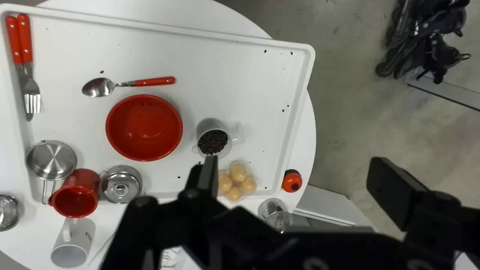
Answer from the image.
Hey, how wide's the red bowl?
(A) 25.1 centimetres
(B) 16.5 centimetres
B
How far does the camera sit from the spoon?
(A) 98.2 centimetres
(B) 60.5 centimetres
B
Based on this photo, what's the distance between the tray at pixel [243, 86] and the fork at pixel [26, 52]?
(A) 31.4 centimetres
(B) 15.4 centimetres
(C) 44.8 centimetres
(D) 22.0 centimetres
C
